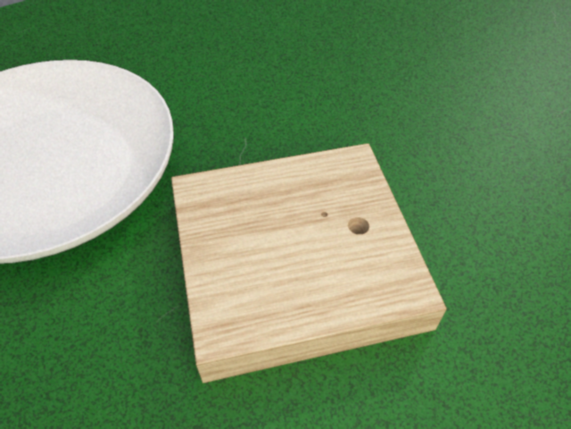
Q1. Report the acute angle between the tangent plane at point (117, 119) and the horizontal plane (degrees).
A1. ~16 deg.

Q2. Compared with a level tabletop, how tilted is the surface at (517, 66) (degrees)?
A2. ~0 deg.

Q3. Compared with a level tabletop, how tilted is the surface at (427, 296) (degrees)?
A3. ~0 deg.

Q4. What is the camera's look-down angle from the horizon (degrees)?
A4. ~52 deg.

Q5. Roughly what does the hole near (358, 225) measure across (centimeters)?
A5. ~1.3 cm.

